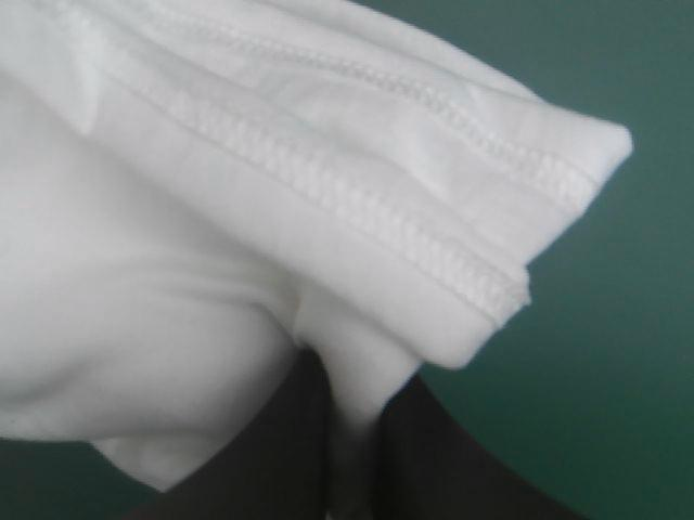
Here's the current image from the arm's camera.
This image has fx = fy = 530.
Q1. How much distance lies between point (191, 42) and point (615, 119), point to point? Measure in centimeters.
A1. 11.1 cm

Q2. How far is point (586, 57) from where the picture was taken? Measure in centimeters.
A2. 14.1 cm

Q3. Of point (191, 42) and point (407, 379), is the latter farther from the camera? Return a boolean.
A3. false

